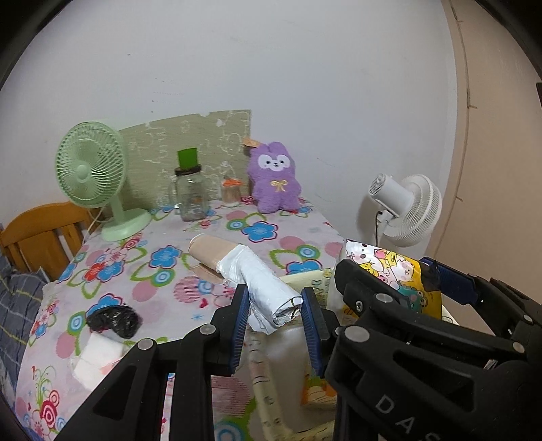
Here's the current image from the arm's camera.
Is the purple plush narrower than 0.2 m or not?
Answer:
yes
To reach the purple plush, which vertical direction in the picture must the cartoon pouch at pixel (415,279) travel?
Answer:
up
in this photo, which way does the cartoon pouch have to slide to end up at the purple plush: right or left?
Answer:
left
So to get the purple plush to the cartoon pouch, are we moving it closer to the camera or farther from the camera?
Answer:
closer
